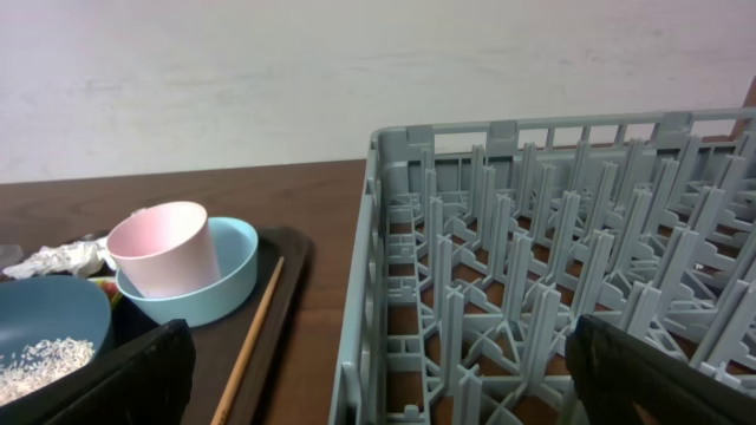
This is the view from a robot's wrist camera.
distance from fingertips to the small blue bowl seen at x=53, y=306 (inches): 13.9
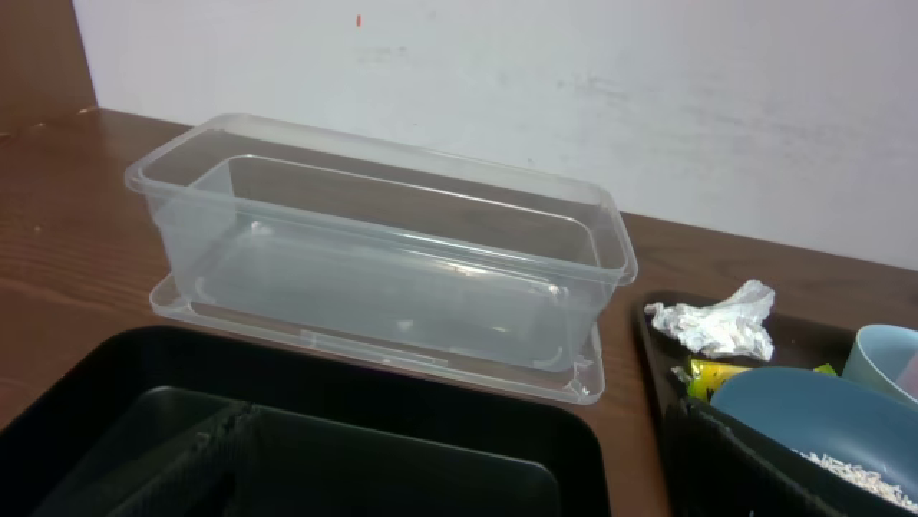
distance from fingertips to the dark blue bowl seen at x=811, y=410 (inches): 12.8
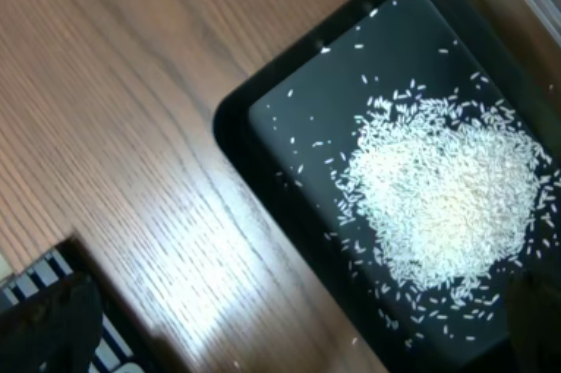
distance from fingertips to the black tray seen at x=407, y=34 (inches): 11.0
